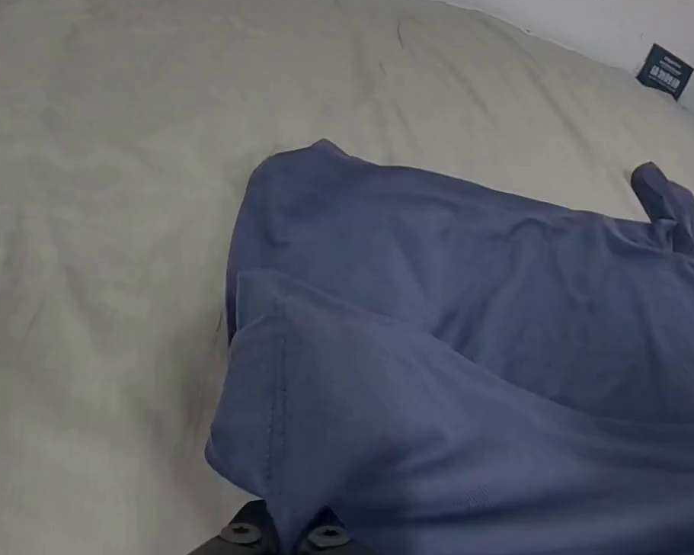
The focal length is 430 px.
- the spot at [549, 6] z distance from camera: 869 mm
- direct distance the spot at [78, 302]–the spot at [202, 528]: 156 mm
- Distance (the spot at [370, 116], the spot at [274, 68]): 126 mm
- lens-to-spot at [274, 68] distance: 446 mm
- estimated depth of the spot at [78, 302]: 234 mm
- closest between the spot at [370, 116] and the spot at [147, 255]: the spot at [147, 255]
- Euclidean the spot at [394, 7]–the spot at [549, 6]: 463 mm
